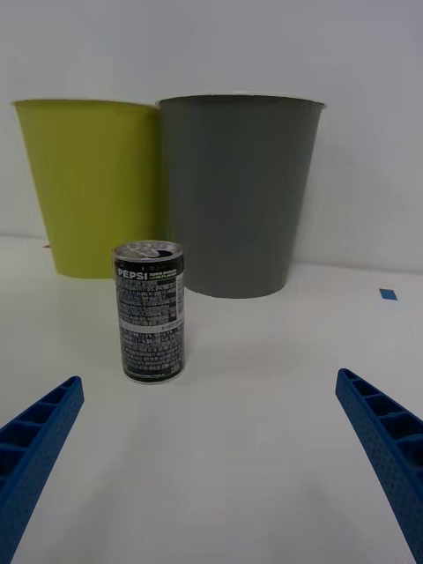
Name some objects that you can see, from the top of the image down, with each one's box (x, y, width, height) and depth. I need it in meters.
gray trash bin: [160, 94, 164, 204]; 0.371 m
yellow-green trash bin: [14, 100, 153, 178]; 0.430 m
black pepsi can: [114, 241, 70, 141]; 0.240 m

